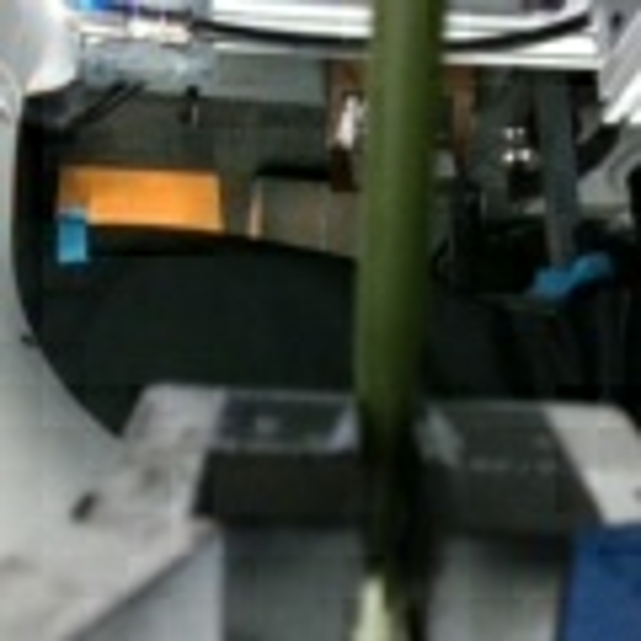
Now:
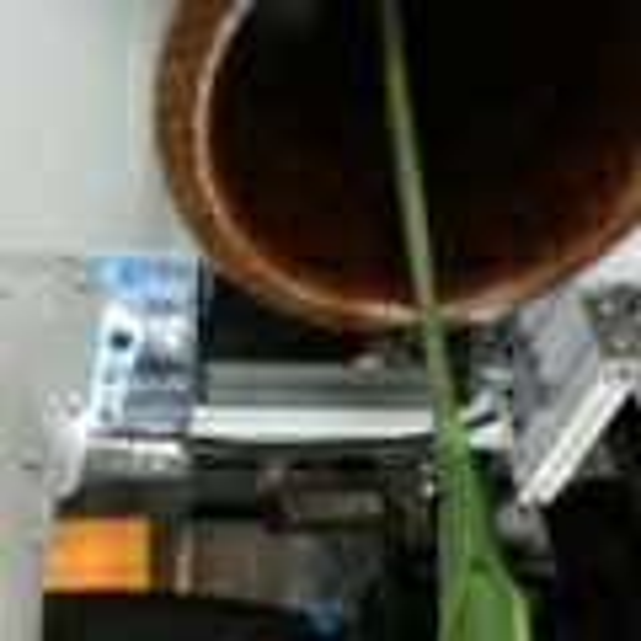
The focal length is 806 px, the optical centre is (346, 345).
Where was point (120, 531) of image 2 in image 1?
[190, 184]
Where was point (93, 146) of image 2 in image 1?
out of view
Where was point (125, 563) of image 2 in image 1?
[199, 214]
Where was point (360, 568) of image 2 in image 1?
[429, 235]
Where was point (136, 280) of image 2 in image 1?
out of view
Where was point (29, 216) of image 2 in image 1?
out of view
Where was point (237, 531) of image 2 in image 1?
[306, 191]
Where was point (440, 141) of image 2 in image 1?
out of view
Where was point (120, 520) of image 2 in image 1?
[190, 173]
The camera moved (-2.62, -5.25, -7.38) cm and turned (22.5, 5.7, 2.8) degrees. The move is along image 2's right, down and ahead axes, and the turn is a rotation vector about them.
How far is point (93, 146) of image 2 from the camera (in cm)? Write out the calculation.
Match in image 1: out of view, so can't triangulate
Depth ≈ 30.3 cm
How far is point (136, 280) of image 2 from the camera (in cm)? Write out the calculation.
Match in image 1: out of view, so can't triangulate
Depth ≈ 50.8 cm
